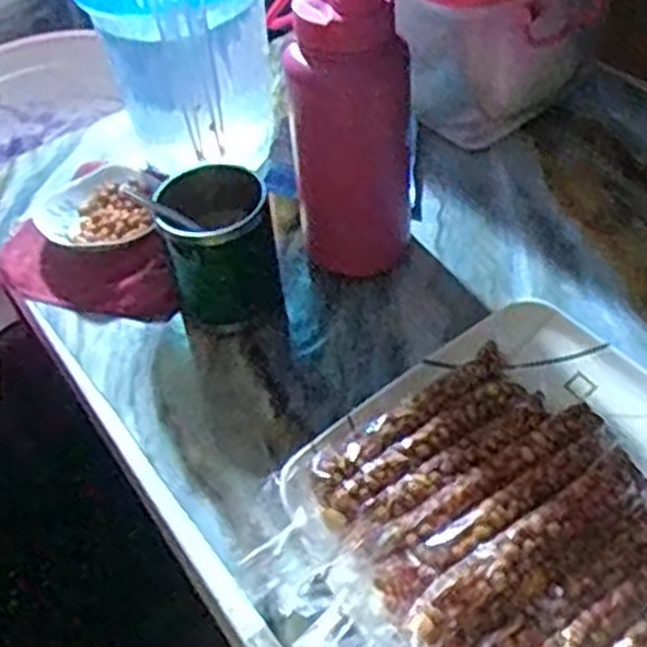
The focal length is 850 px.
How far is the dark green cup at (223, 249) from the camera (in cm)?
66.2
